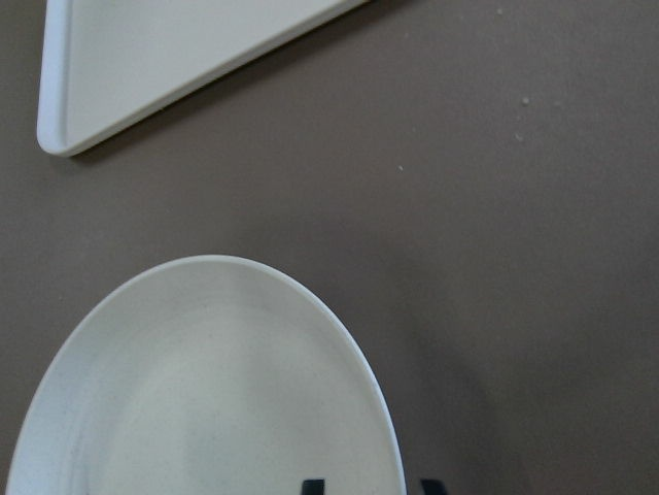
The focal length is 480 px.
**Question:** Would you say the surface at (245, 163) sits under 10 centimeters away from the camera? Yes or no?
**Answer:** no

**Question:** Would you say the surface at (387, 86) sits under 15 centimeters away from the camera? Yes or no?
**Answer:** no

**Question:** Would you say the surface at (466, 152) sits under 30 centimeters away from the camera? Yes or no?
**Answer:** yes

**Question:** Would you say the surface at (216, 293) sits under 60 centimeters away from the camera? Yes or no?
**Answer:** yes

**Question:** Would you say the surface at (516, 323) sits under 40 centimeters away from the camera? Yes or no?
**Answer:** yes

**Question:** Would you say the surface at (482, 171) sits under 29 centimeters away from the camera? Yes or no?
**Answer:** yes

